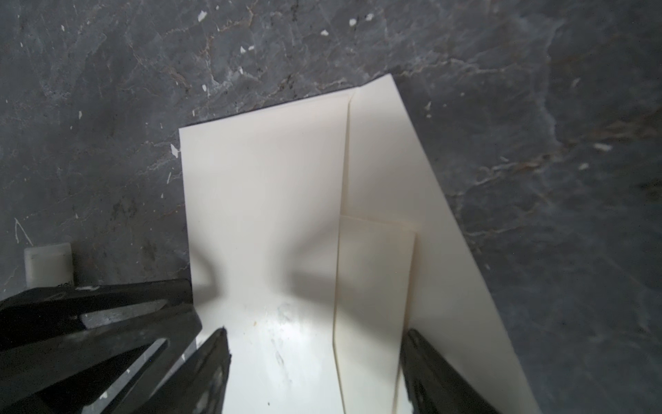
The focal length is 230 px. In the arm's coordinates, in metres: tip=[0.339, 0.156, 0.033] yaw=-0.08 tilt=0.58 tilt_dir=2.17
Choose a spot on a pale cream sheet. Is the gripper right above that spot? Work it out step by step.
Pale cream sheet: pixel (376, 286)
Going straight down, the gripper lands at: (330, 315)
Offset right in the image ≈ 0.022 m
Offset up in the image ≈ 0.017 m
Image right, in the arm's axes = (cos(yaw), sin(yaw)) = (cos(-0.08), sin(-0.08)) = (0.997, -0.080)
Image up, in the arm's axes = (-sin(yaw), cos(yaw)) = (0.080, 0.997)
Move = offset right × image right + offset up × image up = 0.022 × (0.997, -0.080) + 0.017 × (0.080, 0.997) = (0.023, 0.015) m
Goal = tip + move = (0.339, 0.156) + (0.023, 0.015) = (0.362, 0.171) m
Distance to move = √(0.023² + 0.015²) = 0.027 m
Lined up (within 0.02 m)? 0.027 ≥ 0.02, so no
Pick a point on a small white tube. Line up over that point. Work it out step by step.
Small white tube: pixel (48, 263)
Going straight down, the gripper lands at: (330, 315)
Offset right in the image ≈ -0.229 m
Offset up in the image ≈ 0.008 m
Image right, in the arm's axes = (cos(yaw), sin(yaw)) = (cos(-0.08), sin(-0.08)) = (0.997, -0.080)
Image up, in the arm's axes = (-sin(yaw), cos(yaw)) = (0.080, 0.997)
Move = offset right × image right + offset up × image up = -0.229 × (0.997, -0.080) + 0.008 × (0.080, 0.997) = (-0.228, 0.026) m
Goal = tip + move = (0.339, 0.156) + (-0.228, 0.026) = (0.111, 0.182) m
Distance to move = √((-0.228)² + 0.026²) = 0.229 m
Lined up already (within 0.02 m)? 0.229 ≥ 0.02, so no
